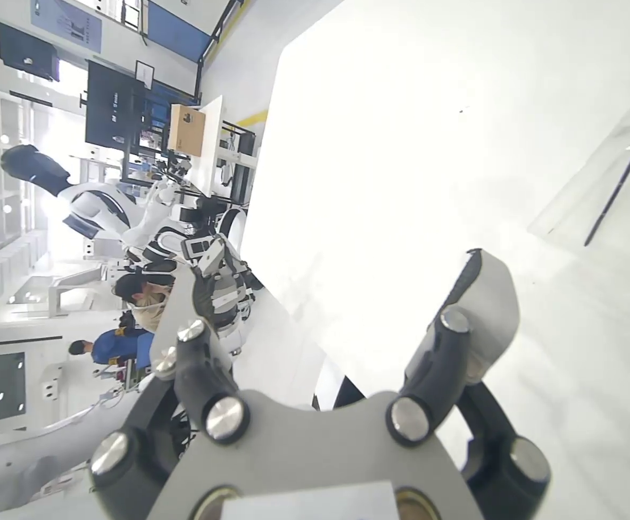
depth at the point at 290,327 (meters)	1.78
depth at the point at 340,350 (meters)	0.37
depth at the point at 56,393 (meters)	3.73
